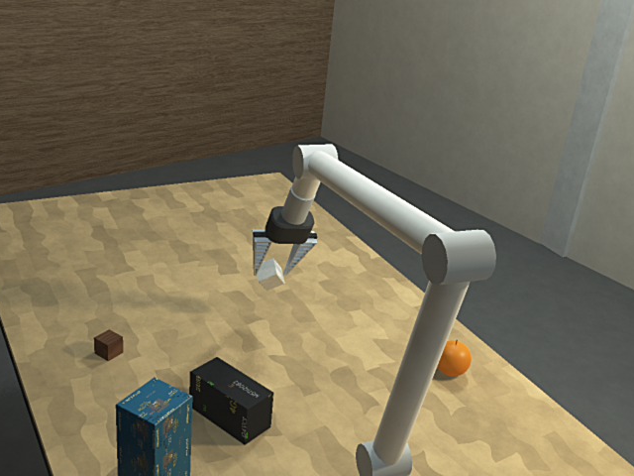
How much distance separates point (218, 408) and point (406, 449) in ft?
1.15

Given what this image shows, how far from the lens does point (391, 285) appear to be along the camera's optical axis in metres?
1.74

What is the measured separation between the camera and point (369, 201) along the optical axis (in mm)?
1006

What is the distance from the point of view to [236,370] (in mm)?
1278

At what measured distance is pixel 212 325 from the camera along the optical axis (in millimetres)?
1523

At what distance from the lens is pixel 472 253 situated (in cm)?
80.2

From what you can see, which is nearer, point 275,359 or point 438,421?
point 438,421

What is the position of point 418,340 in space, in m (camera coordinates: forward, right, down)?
(0.889, 0.121, 0.122)

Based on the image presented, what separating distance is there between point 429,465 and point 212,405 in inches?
14.62

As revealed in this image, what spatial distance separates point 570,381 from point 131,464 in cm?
197.6

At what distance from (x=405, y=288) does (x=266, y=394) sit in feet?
1.96

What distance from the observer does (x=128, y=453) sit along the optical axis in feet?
3.37

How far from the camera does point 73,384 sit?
1324mm

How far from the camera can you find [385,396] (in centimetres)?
137.2

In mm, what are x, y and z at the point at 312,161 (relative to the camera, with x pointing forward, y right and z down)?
(1229, -7, -126)

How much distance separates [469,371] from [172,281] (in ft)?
2.19

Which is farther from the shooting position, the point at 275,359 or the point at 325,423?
the point at 275,359

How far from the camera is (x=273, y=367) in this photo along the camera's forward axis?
1419 millimetres

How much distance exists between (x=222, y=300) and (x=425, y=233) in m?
0.83

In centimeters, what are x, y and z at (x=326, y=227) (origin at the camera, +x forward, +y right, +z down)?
(197.8, 2.5, -2.7)
